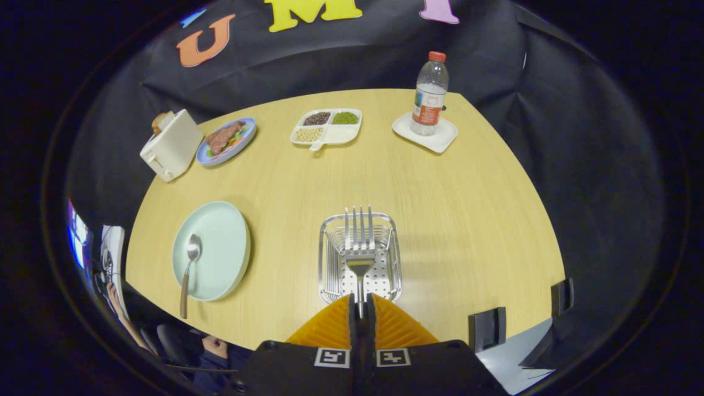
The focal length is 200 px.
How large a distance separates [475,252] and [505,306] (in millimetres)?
115

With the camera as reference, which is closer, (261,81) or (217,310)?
(217,310)

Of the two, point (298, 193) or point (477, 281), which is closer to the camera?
point (477, 281)

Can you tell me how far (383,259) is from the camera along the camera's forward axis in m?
0.253

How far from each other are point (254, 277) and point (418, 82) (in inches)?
18.65

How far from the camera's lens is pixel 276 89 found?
2.248 feet

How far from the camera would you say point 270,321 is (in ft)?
0.700

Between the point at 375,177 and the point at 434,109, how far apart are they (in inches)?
7.76

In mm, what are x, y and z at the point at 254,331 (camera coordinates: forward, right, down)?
(202, -151, 219)

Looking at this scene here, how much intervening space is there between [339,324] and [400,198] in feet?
0.854

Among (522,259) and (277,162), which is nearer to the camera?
(522,259)

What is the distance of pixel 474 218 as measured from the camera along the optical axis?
0.284m

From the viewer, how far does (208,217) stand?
1.065 ft

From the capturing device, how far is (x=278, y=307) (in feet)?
0.750

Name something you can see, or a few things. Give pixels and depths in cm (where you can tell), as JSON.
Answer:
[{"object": "pale wood-grain desk", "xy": [436, 193], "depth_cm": 32.3}, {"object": "white square coaster", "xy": [442, 139], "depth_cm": 39.1}, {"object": "wire cutlery holder", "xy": [331, 266]}]

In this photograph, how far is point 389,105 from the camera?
522 mm

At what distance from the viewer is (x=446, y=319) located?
0.624 ft

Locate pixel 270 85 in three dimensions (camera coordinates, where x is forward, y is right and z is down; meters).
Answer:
(0.665, -0.356, -0.549)
